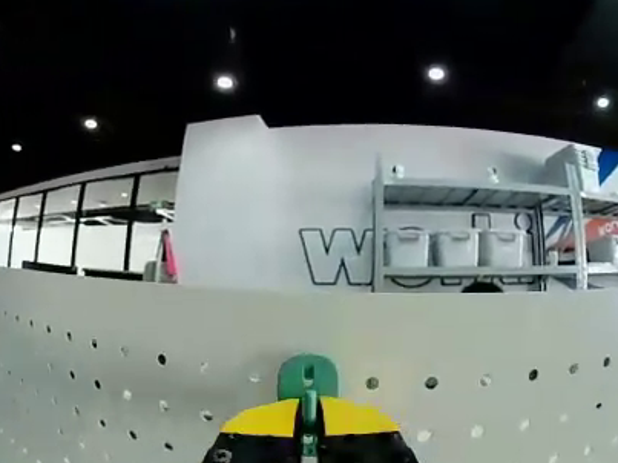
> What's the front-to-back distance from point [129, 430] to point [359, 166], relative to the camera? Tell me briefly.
Estimated 2.48 m.
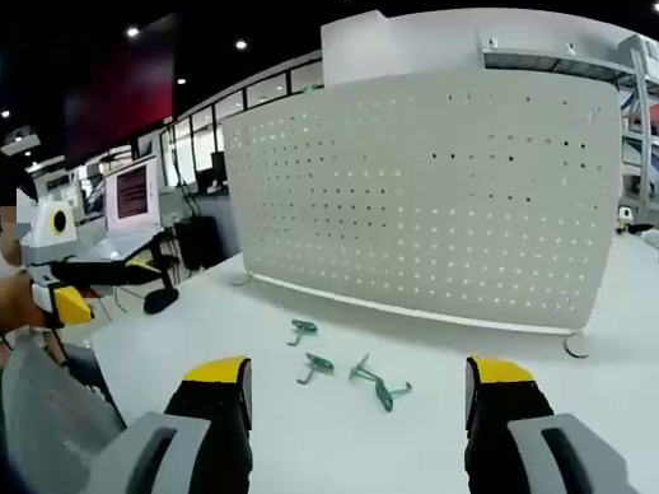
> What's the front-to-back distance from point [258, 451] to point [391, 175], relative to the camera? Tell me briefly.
Estimated 0.14 m.
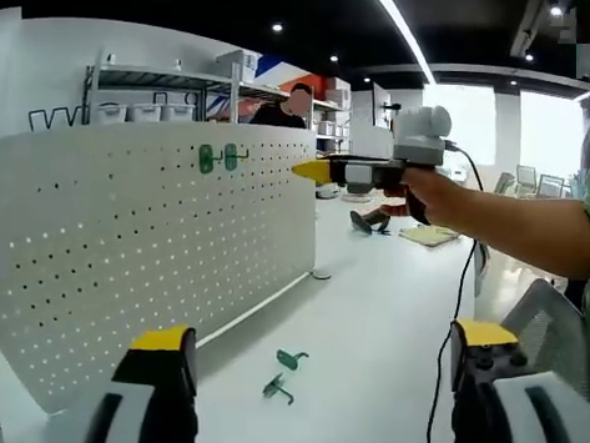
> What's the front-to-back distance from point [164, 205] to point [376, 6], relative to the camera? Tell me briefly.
Estimated 2.10 m.
